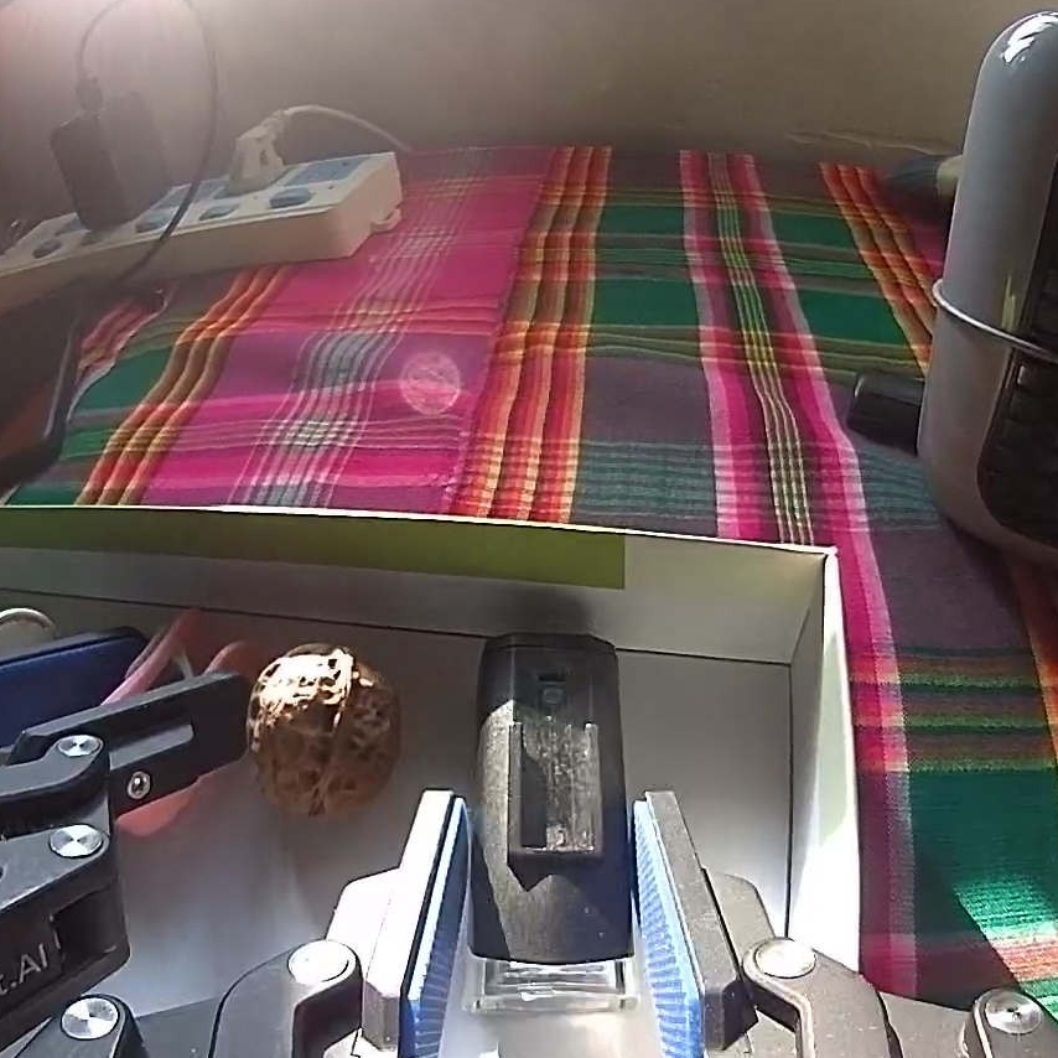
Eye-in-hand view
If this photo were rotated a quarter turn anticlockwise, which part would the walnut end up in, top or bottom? bottom
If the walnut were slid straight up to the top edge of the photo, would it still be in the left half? yes
